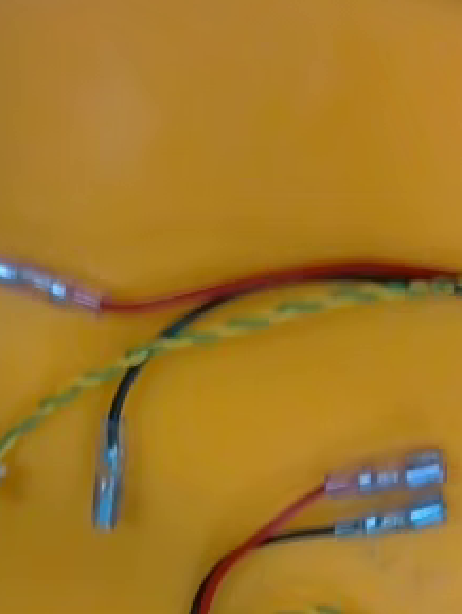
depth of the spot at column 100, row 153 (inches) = 6
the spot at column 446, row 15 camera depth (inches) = 5
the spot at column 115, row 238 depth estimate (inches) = 6
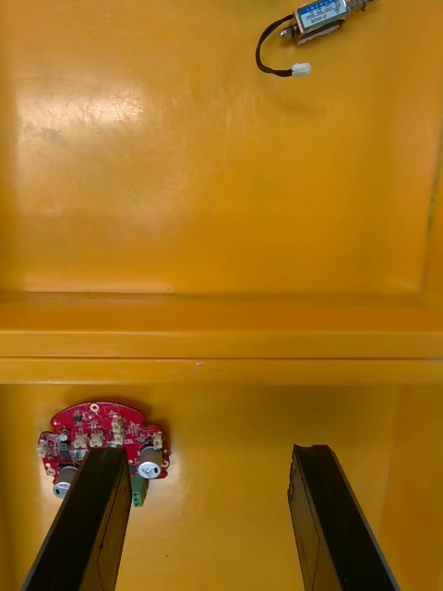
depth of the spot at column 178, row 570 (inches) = 12
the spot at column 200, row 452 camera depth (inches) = 11
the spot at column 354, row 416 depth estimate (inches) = 11
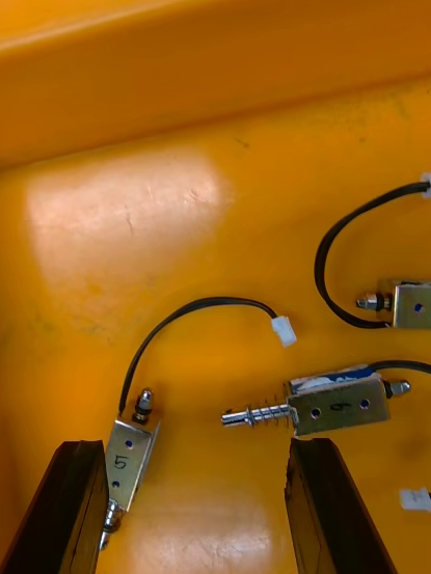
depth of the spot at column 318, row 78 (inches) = 5
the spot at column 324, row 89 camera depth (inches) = 5
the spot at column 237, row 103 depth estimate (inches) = 5
